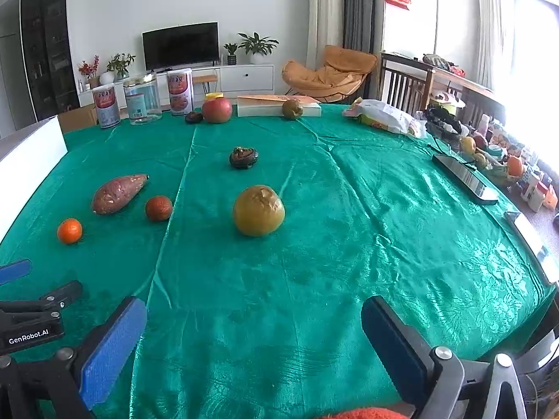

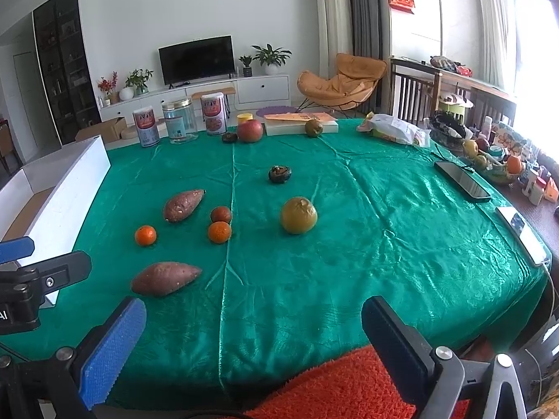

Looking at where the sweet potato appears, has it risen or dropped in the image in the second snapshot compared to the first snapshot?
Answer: dropped
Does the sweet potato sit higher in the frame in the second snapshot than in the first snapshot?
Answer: no
